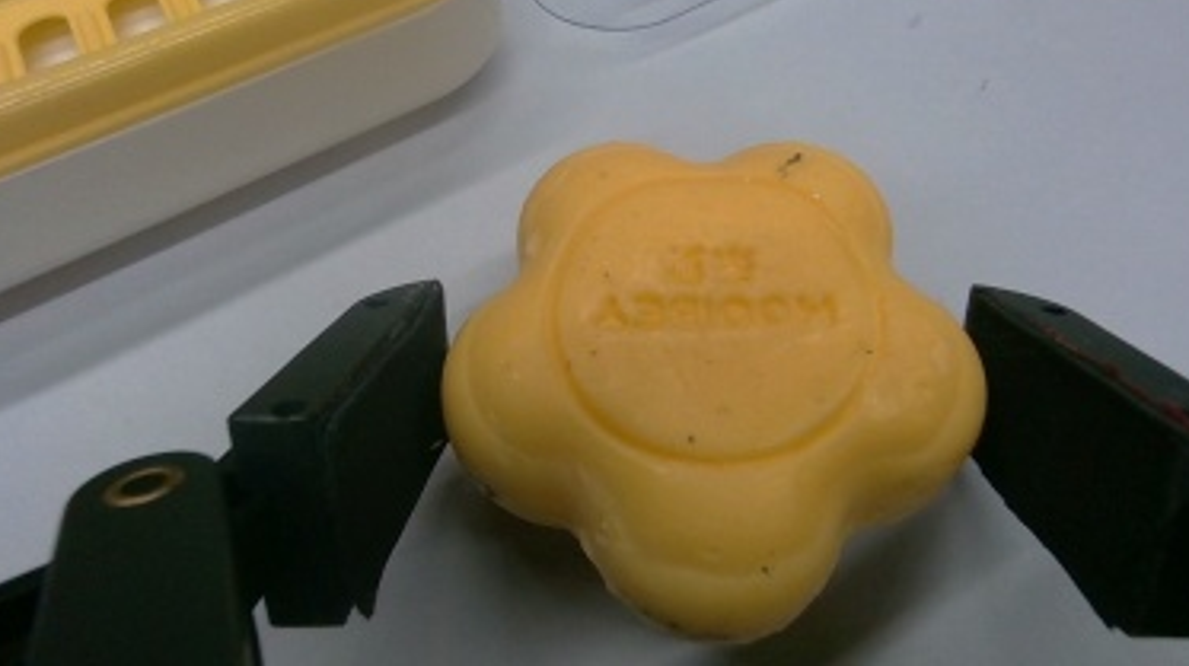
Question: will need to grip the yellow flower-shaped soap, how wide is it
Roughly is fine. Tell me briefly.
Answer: Approximately 6 cm.

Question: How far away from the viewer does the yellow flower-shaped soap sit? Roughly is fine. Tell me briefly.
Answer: 7 cm, roughly.

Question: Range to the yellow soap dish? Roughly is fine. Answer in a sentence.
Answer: The depth is 10 cm.

